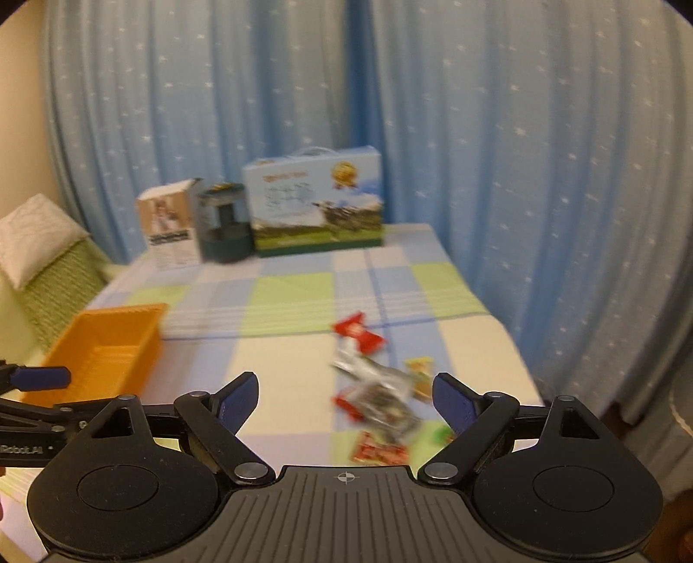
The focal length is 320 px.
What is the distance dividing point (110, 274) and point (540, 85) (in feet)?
5.501

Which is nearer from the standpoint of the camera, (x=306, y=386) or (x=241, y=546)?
(x=241, y=546)

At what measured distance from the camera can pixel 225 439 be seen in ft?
0.221

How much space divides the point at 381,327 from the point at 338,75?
0.600 meters

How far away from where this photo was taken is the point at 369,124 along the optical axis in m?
0.771

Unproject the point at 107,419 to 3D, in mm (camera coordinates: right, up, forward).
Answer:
(-64, -32, 66)

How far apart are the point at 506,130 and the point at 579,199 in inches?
11.73

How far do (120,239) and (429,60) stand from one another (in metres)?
1.460

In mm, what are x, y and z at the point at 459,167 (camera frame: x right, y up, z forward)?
(286, 333, 732)

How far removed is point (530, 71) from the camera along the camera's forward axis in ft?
1.728

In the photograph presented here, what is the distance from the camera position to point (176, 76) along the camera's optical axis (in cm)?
75.4

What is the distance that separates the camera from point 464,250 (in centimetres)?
84.7

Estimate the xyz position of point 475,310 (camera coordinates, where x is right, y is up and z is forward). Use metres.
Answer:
(0.202, -0.017, 0.479)

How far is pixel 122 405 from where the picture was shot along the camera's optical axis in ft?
0.237

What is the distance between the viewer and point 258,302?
55.0cm

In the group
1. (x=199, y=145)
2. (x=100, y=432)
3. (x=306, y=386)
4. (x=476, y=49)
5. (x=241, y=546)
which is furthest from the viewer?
(x=199, y=145)

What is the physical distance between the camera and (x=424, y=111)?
2.252ft

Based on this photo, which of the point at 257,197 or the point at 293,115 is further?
the point at 293,115

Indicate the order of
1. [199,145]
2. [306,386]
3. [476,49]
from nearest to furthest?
[306,386]
[476,49]
[199,145]

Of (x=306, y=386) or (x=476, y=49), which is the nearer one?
(x=306, y=386)

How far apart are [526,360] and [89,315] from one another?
1301 mm

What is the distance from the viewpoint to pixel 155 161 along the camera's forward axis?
0.946 metres

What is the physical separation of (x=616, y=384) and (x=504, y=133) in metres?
0.917
